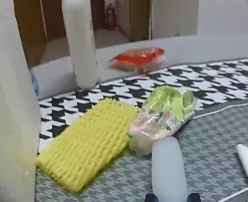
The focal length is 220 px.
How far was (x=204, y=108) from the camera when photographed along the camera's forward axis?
0.814 ft

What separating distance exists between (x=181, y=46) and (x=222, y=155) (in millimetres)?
296

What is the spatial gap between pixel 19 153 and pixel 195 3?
1363 mm

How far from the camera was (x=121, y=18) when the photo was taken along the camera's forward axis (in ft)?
10.580

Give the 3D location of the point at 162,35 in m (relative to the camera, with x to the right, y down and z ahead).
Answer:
(0.314, -0.581, 1.871)

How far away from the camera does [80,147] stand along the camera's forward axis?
195 millimetres

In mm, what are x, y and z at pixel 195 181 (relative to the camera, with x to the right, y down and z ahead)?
(58, 66, 165)

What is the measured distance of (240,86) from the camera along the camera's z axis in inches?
11.21

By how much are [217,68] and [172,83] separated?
0.310 ft

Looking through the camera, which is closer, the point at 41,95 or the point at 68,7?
the point at 68,7

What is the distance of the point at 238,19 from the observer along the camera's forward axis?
129.1 cm

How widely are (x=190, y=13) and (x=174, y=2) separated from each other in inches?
10.11

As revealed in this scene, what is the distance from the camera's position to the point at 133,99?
280 mm

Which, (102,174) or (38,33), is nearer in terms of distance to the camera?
(102,174)

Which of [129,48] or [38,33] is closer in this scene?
[129,48]

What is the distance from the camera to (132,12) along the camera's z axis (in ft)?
8.724

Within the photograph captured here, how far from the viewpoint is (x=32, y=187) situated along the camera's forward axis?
6.70 inches
